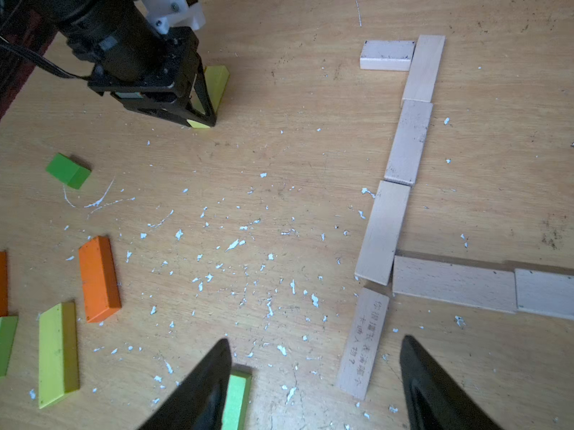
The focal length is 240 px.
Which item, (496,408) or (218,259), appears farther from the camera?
(218,259)

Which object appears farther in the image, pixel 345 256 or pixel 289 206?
pixel 289 206

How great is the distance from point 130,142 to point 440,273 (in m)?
0.422

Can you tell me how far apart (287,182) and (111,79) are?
192 mm

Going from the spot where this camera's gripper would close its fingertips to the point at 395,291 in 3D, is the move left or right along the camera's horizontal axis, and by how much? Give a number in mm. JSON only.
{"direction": "right", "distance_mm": 82}

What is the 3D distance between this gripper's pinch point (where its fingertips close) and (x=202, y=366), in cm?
4.0

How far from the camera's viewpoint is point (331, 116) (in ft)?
0.936

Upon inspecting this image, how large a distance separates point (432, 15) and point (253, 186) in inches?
12.04

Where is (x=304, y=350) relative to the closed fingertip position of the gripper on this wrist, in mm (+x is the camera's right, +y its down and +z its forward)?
(6, 63, 120)

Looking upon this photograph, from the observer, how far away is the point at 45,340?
0.285 metres

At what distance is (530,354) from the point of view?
16.5cm

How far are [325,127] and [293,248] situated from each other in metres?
0.140

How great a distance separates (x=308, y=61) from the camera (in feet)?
1.066

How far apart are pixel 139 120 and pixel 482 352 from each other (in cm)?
48.2

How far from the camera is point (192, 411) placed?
7.3 centimetres

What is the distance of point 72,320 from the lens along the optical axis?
0.966ft

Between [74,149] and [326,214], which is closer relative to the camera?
[326,214]

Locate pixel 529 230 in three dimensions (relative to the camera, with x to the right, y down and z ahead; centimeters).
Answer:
(21.0, 1.2, 18.9)

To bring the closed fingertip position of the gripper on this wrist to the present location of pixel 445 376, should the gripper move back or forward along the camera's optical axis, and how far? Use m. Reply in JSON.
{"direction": "back", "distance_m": 0.026}

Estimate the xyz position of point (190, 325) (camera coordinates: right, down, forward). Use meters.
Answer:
(-0.096, 0.104, 0.255)

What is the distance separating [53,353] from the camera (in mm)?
277

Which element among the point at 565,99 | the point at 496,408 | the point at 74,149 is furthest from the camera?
the point at 74,149

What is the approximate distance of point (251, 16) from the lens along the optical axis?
39.0cm

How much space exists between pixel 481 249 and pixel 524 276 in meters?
0.033

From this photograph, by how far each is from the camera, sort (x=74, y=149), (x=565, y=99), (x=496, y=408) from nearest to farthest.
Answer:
(x=496, y=408) < (x=565, y=99) < (x=74, y=149)

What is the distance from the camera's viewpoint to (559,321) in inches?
6.52

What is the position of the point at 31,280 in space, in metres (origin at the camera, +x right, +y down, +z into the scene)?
(-0.321, 0.076, 0.339)
